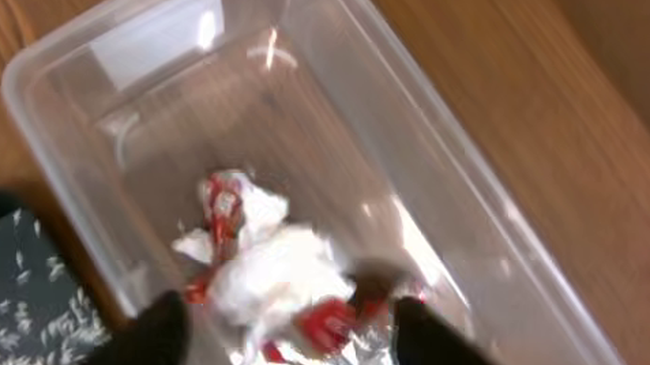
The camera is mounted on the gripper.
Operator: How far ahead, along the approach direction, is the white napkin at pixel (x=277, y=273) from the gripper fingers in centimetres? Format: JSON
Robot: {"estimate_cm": 13.0}
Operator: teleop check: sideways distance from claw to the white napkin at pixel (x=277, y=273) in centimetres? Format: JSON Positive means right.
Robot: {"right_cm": -0.8}
